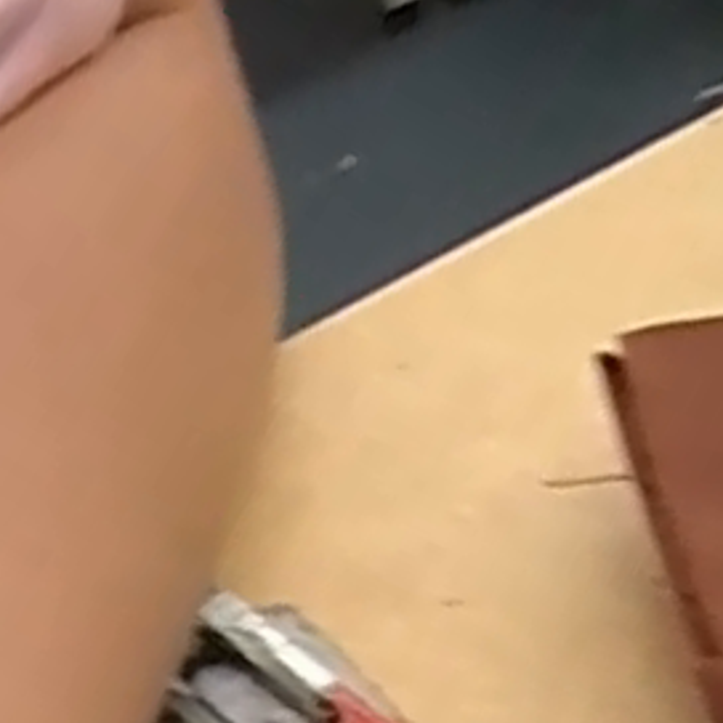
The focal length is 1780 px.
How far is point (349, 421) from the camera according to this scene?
1.022ft

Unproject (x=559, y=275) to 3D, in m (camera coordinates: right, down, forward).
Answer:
(0.036, -0.016, 0.329)

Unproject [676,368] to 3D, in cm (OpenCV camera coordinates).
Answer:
(4.9, 0.1, 27.5)

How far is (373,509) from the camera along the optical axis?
29.5cm

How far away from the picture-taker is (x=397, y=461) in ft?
0.993

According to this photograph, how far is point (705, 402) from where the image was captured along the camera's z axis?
272mm

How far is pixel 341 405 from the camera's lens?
31.6 centimetres

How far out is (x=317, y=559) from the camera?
11.37 inches

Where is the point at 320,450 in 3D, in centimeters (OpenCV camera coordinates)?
(-0.7, 1.5, 30.5)

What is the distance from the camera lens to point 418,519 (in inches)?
11.45

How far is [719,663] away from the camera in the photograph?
0.778 ft

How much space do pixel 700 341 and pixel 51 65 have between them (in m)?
0.105

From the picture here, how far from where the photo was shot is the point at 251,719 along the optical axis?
0.258 m

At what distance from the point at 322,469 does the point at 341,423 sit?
13mm
